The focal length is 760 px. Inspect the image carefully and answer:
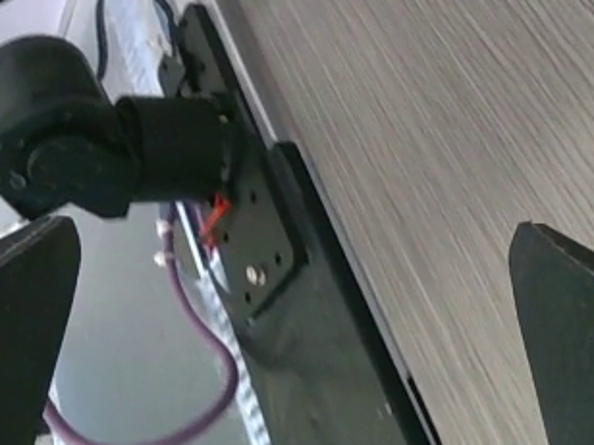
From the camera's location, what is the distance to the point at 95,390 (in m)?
0.683

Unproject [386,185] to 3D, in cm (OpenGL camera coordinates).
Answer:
(4.1, 1.7, -34.3)

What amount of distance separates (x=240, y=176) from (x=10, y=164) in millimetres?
125

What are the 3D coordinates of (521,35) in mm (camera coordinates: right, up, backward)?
(83, 69, -273)

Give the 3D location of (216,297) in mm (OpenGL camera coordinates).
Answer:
(-49, -45, -473)

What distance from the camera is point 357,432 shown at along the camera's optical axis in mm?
365

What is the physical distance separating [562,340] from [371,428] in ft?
0.811

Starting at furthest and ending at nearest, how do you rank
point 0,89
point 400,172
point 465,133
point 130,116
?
point 130,116 → point 0,89 → point 400,172 → point 465,133

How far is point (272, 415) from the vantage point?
426mm

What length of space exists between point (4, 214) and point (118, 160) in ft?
0.203

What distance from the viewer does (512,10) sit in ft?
0.905

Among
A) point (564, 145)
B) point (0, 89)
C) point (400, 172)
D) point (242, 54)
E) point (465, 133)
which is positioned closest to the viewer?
point (564, 145)

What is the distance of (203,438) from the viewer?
505mm

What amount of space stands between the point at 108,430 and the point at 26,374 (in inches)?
22.15

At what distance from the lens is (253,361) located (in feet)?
1.448

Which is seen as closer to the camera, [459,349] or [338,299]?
[459,349]

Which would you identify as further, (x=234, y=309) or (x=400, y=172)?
(x=234, y=309)

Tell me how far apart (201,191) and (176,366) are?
0.161 m

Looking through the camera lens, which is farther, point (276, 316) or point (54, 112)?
point (276, 316)

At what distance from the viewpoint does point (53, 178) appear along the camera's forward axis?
0.366m

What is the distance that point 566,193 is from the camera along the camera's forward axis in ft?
0.862

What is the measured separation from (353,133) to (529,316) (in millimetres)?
231

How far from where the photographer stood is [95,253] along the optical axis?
67.8cm
